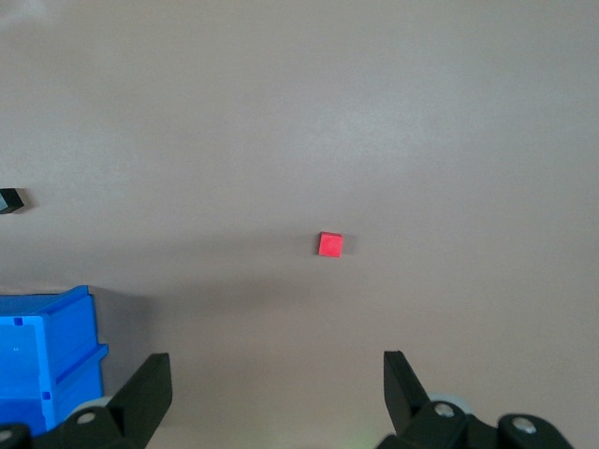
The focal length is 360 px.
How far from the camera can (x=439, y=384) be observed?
67.0 cm

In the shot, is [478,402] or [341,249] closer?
[341,249]

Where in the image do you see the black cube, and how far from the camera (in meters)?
(10,200), 0.636 meters

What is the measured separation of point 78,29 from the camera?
2.003 feet

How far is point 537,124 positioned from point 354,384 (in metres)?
0.56

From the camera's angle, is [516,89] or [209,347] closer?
[516,89]

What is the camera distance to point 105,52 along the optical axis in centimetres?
61.4

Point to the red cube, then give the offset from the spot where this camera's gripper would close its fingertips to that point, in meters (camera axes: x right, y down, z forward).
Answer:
(329, 243), offset (0.058, -0.030, 0.449)

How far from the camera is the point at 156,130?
24.75 inches

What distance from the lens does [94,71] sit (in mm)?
619

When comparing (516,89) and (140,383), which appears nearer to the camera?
(140,383)

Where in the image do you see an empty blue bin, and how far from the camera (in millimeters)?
(47, 355), 522 millimeters

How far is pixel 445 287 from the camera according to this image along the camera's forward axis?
0.64 m

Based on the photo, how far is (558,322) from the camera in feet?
2.11

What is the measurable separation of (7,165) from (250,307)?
1.675 ft

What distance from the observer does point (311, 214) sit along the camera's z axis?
637 mm

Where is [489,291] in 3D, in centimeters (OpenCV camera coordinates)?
(33.3, 11.7, 64.1)

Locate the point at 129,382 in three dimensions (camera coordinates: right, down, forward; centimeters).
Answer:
(-6.0, 5.4, 12.5)

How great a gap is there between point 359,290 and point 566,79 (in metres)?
0.49

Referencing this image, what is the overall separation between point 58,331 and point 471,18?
828mm
